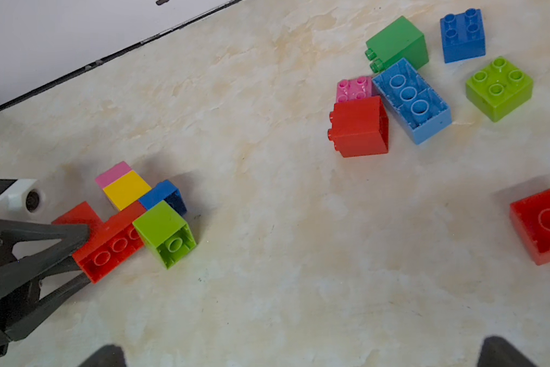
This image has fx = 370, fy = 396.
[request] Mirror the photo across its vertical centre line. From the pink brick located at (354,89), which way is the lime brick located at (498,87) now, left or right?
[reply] left
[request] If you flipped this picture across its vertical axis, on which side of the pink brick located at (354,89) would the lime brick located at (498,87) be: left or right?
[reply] left
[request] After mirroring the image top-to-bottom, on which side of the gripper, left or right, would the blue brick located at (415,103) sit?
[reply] right
